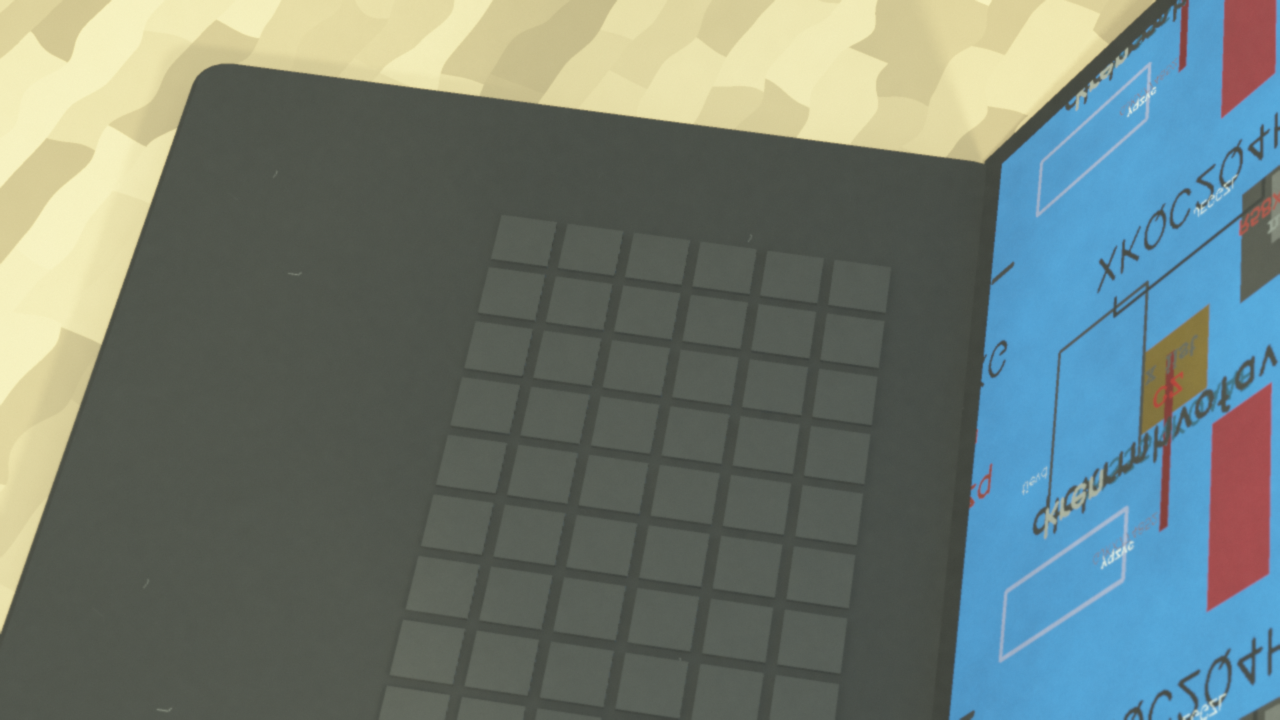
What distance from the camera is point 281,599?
63.4 cm

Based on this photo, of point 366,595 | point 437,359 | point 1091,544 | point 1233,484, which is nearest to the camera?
point 1233,484

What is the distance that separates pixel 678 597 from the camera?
25.03 inches

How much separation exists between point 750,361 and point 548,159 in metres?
0.091

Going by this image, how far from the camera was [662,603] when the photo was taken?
2.082 feet

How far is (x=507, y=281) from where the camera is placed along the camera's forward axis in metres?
0.693

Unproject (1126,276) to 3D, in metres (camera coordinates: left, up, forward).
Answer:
(-0.120, 0.021, 0.615)

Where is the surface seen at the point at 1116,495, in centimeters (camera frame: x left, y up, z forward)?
(-11.0, -3.1, 57.7)

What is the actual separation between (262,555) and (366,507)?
3.0 cm

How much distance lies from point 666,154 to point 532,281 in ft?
0.199

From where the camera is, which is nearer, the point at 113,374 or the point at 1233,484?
the point at 1233,484

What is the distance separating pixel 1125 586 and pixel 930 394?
129 mm

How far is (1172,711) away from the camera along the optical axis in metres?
0.520

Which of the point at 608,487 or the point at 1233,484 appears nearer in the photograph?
the point at 1233,484

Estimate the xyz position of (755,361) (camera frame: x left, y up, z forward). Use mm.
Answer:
(-31, 0, 679)

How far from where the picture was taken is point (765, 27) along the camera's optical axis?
768mm

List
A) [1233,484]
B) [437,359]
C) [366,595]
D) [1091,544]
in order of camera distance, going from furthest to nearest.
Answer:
[437,359], [366,595], [1091,544], [1233,484]

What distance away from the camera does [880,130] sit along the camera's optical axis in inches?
29.33

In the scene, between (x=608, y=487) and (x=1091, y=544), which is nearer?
(x=1091, y=544)

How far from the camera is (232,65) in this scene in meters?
0.739

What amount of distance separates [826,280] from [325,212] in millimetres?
143

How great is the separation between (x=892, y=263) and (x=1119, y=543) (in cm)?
15.5

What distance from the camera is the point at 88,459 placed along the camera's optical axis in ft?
2.159
